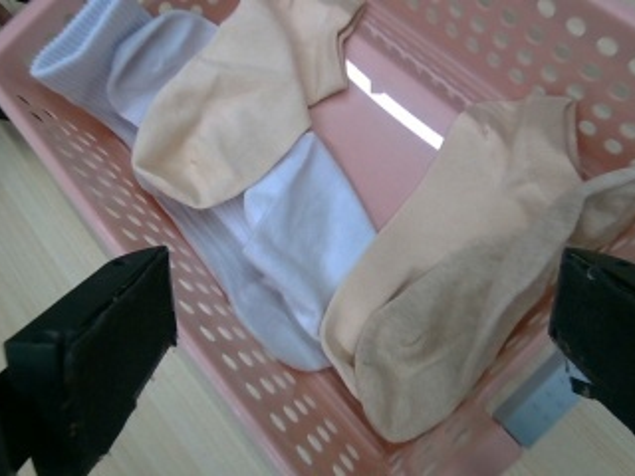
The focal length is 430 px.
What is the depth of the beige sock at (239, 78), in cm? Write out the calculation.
Actual span ≈ 7.7 cm
Edge pixels: (205, 47), (300, 134)
Span in pixels = √((300 − 205)² + (134 − 47)²) = 129 px
Distance = focal length × actual span / span in pixels = 430 × 7.7 / 129 = 25.7 cm
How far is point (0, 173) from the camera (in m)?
0.303
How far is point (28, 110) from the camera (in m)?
0.219
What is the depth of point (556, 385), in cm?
13.7
